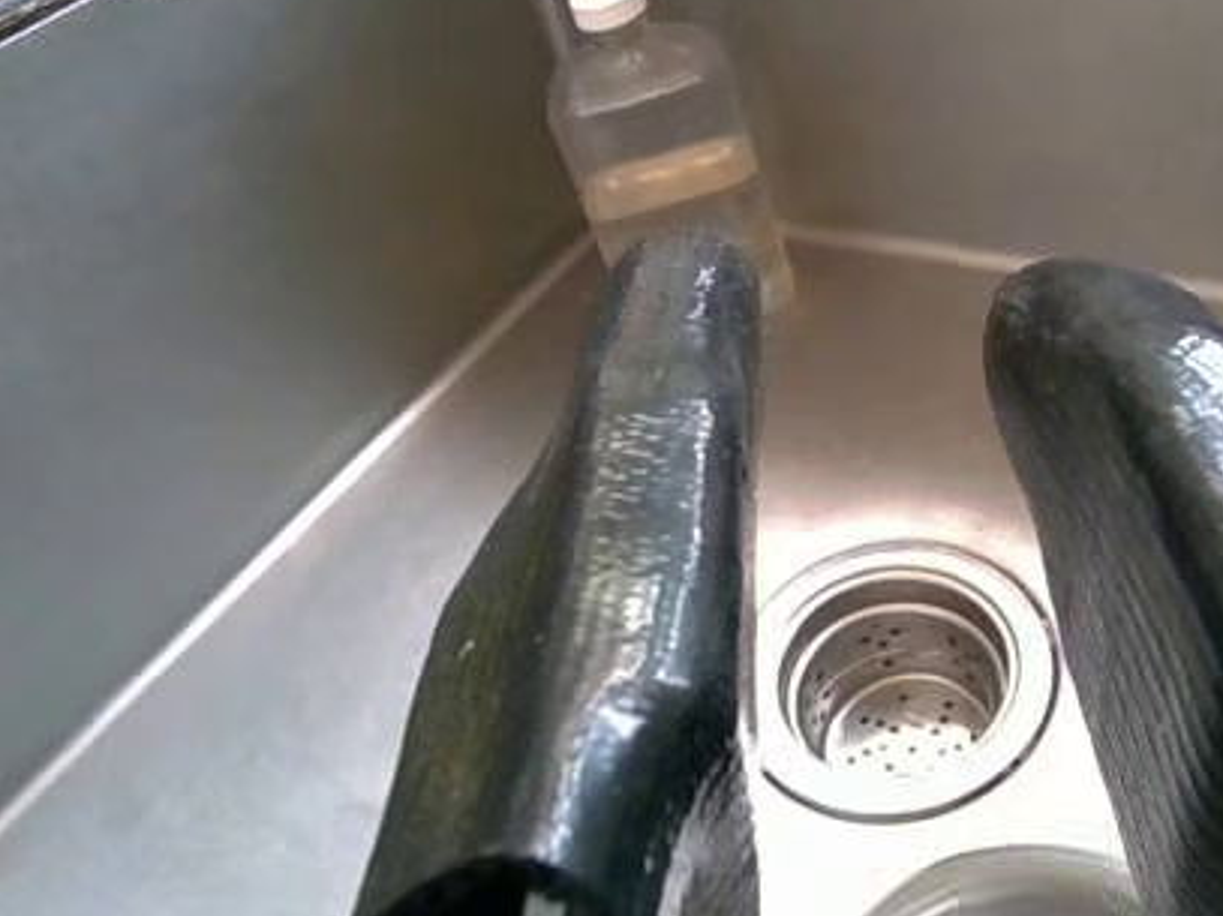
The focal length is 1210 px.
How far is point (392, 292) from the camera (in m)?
0.511
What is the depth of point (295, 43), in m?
0.458
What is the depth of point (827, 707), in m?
0.396
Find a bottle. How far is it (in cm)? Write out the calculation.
Position in the image: (641, 106)
Edge pixels: (570, 168), (743, 117)
Size in pixels = √((743 − 570)² + (168 − 117)²) = 180 px
Physical size ≈ 7.4 cm
Depth = focal length × physical size ÷ size in pixels = 1210 × 7.4 ÷ 180 = 49.7 cm
